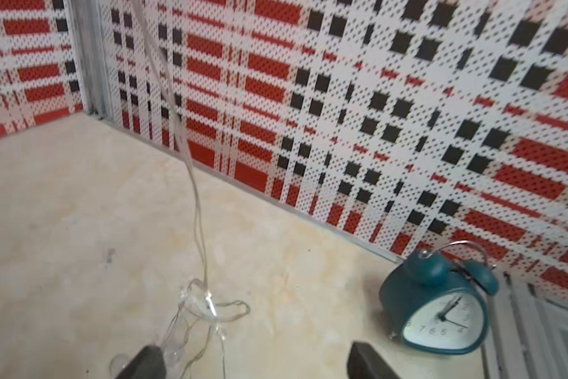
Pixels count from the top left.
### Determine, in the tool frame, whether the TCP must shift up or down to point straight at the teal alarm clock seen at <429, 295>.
Move the gripper down.

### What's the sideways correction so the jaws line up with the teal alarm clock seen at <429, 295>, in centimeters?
16.1 centimeters to the right.

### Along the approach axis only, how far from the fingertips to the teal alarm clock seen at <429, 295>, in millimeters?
140 millimeters in the pointing direction.

